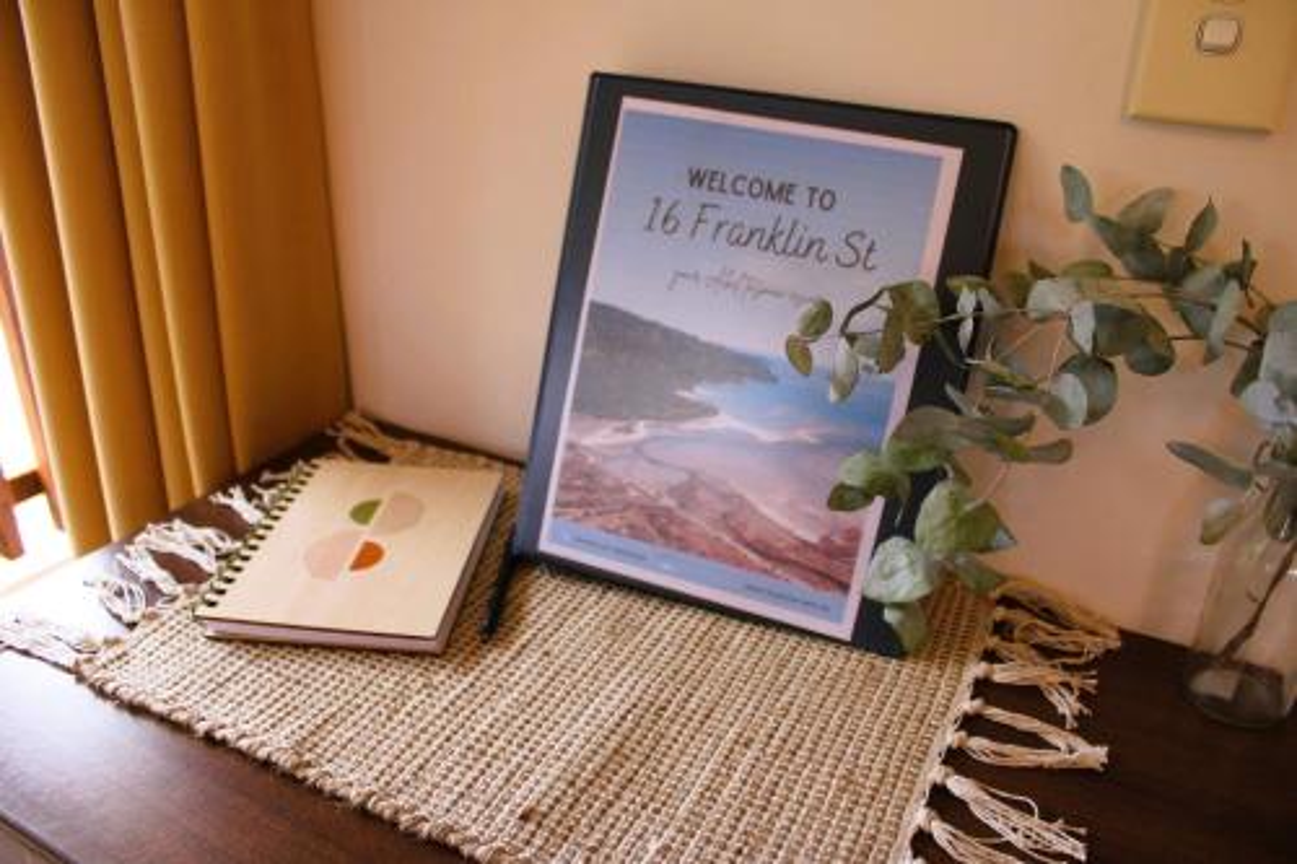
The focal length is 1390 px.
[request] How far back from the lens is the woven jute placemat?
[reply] 79.0 centimeters
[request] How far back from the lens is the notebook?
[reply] 88.1 centimeters
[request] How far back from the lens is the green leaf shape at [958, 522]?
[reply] 73.2 centimeters
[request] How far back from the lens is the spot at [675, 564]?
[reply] 88.2 centimeters
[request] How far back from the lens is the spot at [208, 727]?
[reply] 77.4 centimeters
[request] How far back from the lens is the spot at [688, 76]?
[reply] 88.1 centimeters
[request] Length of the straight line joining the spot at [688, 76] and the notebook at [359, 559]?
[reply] 36.9 centimeters
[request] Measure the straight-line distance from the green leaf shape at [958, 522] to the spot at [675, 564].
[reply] 21.2 centimeters
